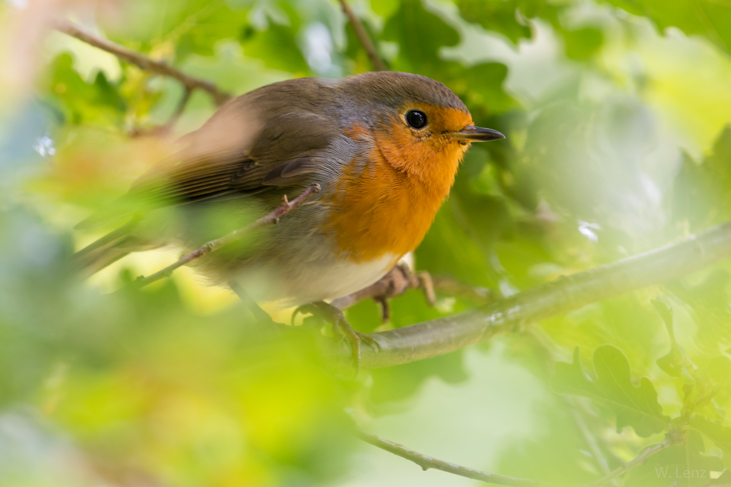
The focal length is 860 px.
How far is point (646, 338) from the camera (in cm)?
19.0
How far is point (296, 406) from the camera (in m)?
0.132
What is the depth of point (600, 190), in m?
0.265
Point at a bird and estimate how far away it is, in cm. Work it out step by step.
Location: (292, 153)
Endpoints: (73, 258), (503, 135)
Size in pixels = √((503 − 73)² + (258 − 135)²) = 447 px
Real size ≈ 12.5 cm
Distance = focal length × real size ÷ size in pixels = 860 × 12.5 ÷ 447 = 24.0 cm
